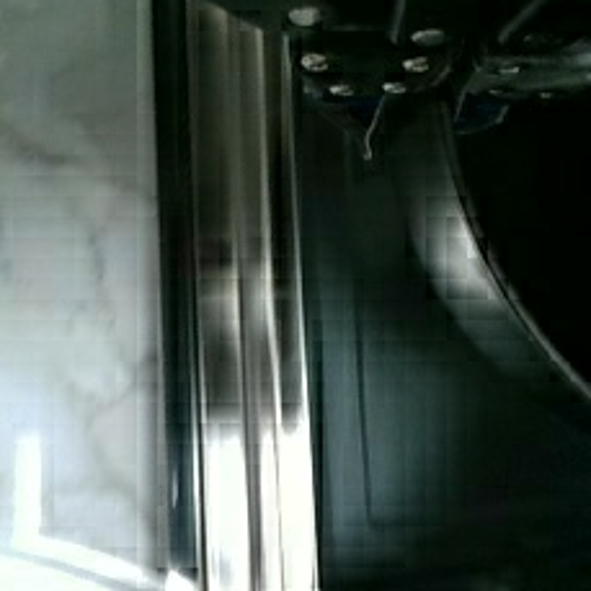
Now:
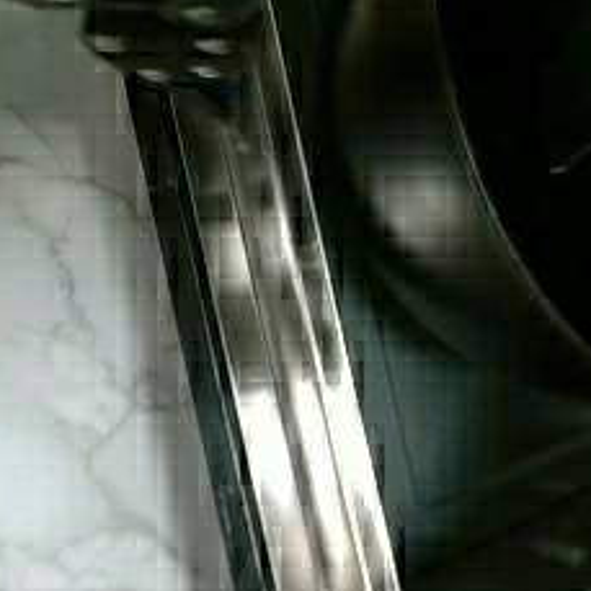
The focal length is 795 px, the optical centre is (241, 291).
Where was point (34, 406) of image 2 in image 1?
[52, 367]
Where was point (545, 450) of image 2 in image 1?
[522, 505]
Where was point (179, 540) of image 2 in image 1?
[155, 507]
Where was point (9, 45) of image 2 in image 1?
[88, 68]
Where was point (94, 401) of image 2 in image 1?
[103, 373]
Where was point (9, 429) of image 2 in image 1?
[27, 381]
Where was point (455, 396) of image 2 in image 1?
[433, 434]
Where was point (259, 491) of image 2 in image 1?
[214, 473]
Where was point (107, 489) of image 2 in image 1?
[100, 448]
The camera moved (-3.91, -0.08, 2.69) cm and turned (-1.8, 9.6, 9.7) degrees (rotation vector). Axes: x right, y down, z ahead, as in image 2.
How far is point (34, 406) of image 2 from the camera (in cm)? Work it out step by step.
Same point in image 1: (52, 367)
Lens distortion: small
Corrected for the turn = (52, 367) rotated by (1.8, -9.6, -9.7) degrees = (-80, 389)
Parallax in x = -80 - 34 = -114 px
Pixels from centre = -80 - 241 = -321 px
Depth = (focal length · move right - pixels from centre · move ahead) / parallax = (795 · (-3.91) - (-321) · 2.69) / (-114) = (-3108.45 - (-863.49)) / (-114) = -2244.96 / (-114) = 19.7 cm
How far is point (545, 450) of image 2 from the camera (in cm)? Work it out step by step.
Same point in image 1: (522, 505)
Lens distortion: small
Corrected for the turn = (522, 505) rotated by (1.8, -9.6, -9.7) degrees = (406, 433)
Parallax in x = 406 - 545 = -139 px
Pixels from centre = 406 - 241 = 165 px
Depth = (focal length · move right - pixels from centre · move ahead) / parallax = (795 · (-3.91) - 165 · 2.69) / (-139) = (-3108.45 - 443.85) / (-139) = -3552.3 / (-139) = 25.6 cm
